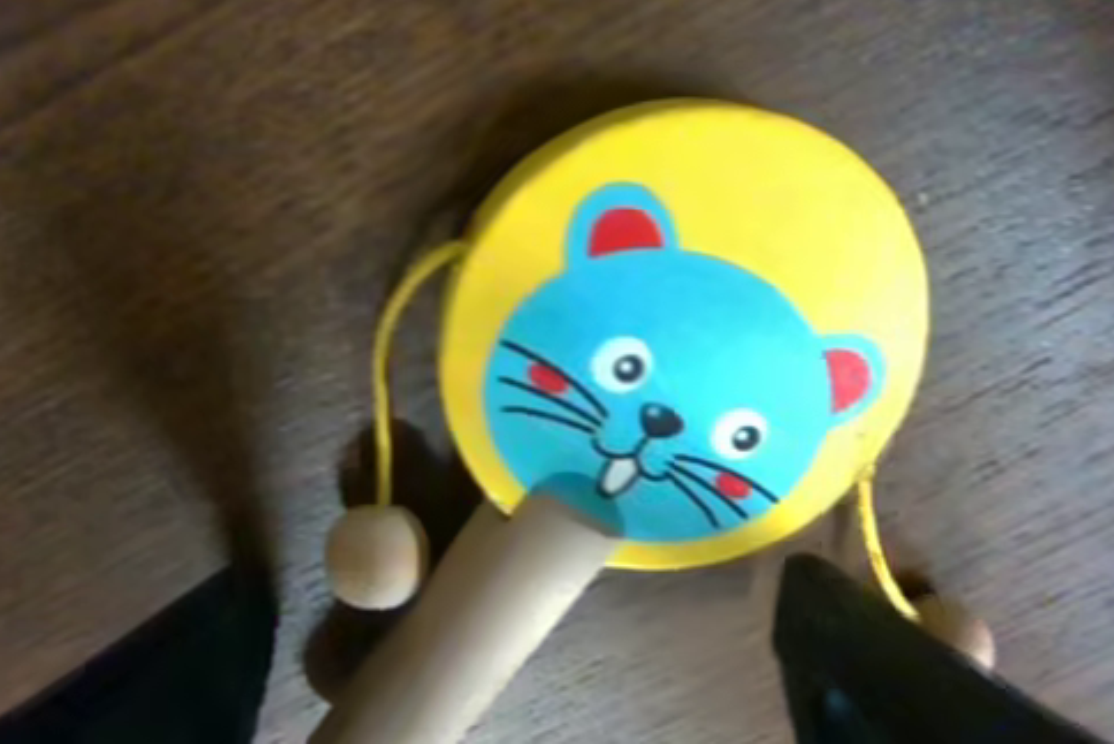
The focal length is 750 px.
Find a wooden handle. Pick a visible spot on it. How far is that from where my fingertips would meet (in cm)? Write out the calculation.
Where the fingertips would meet: at (521, 595), depth: about 9.5 cm
Wooden handle: at (484, 616), depth: about 8.2 cm
Ahead = object depth - fingertip depth = 8.2 - 9.5 = -1.3 cm
Right of the fingertips: about -0.4 cm
Down from the fingertips: about -0.2 cm
Straight-line distance = sqrt(ahead^2 + right^2 + down^2) = sqrt((-1.3)^2 + (-0.4)^2 + (-0.2)^2) = 1.4 cm
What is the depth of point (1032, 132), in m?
0.077
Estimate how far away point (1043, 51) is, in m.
0.074
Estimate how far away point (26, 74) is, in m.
0.069
